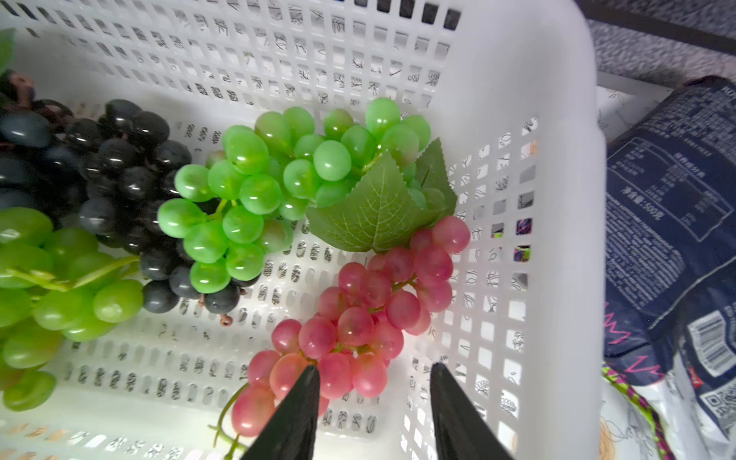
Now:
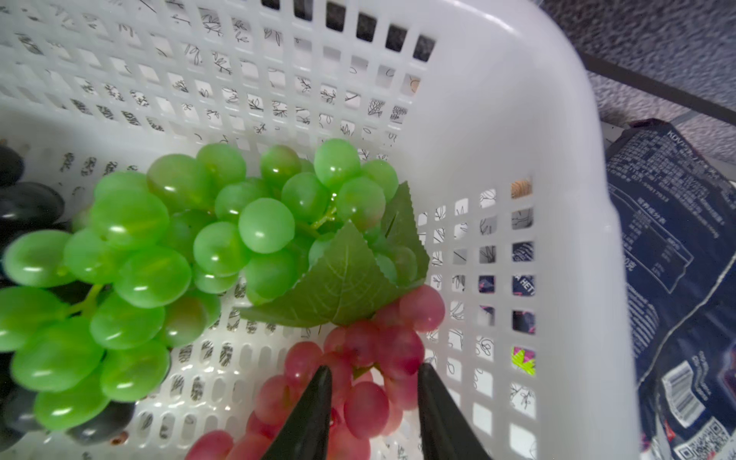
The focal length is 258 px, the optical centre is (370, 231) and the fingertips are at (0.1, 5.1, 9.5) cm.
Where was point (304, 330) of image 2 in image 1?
[353, 256]
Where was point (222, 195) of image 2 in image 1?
[299, 142]
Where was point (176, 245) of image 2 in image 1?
[272, 174]
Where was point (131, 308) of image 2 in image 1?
[246, 212]
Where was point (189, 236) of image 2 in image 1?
[279, 169]
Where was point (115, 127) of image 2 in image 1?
[221, 104]
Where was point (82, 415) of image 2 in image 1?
[215, 286]
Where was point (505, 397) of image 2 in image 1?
[505, 311]
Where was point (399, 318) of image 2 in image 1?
[432, 242]
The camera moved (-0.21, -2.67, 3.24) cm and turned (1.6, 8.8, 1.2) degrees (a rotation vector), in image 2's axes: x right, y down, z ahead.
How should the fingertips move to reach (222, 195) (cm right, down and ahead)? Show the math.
In image 1: (299, 142)
Lens distortion: small, but non-square pixels can throw off triangulation
Depth ≈ 9.9 cm
Right of the camera = (x - centre x) × depth / focal length = (222 - 370) × 9.9 / 258 = -5.7 cm
Down from the camera = (y - centre y) × depth / focal length = (195 - 231) × 9.9 / 258 = -1.4 cm
Offset = (right, down, depth) - fingertips = (-5.7, -1.4, 9.9) - (0.1, 5.1, 9.5) = (-5.8, -6.5, 0.4) cm
Between the fingers? no
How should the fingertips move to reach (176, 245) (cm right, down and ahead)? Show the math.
In image 1: (272, 174)
Lens distortion: small, but non-square pixels can throw off triangulation
Depth ≈ 9.2 cm
Right of the camera = (x - centre x) × depth / focal length = (176 - 370) × 9.2 / 258 = -6.9 cm
Down from the camera = (y - centre y) × depth / focal length = (245 - 231) × 9.2 / 258 = 0.5 cm
Offset = (right, down, depth) - fingertips = (-6.9, 0.5, 9.2) - (0.1, 5.1, 9.5) = (-7.0, -4.6, -0.3) cm
Between the fingers? no
